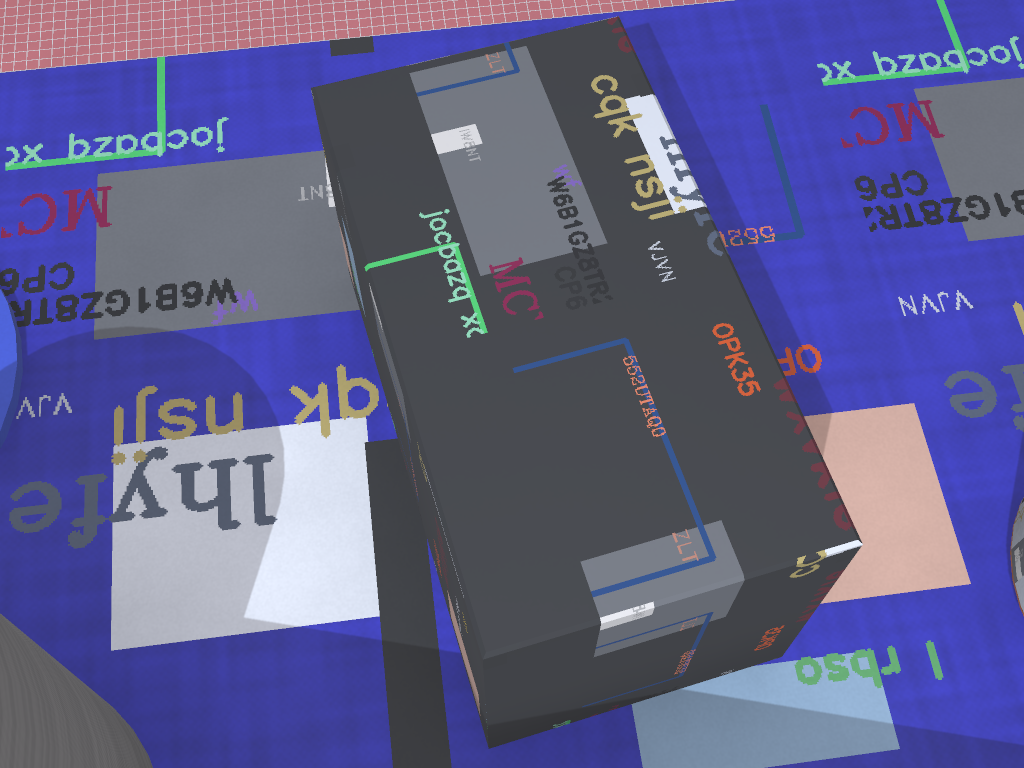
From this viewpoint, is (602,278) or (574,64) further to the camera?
(574,64)

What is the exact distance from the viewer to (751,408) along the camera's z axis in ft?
0.733

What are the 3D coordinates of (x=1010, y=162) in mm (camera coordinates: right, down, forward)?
(135, -60, 339)

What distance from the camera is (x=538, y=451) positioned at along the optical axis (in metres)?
0.219

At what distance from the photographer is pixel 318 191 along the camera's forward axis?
13.15 inches

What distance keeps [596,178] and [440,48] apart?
0.423 ft

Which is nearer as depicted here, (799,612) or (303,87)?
(799,612)

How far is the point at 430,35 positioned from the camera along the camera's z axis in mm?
359

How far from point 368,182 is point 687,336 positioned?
7.0cm

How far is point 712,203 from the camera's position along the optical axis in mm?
333

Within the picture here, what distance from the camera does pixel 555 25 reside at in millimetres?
361

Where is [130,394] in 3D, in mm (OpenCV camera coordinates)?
(-93, 3, 306)

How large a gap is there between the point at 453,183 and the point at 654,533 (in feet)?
0.266

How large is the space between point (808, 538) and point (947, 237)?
0.147 metres

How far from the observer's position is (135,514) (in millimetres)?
291

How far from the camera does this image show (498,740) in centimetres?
26.2

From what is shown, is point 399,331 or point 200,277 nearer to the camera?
point 399,331
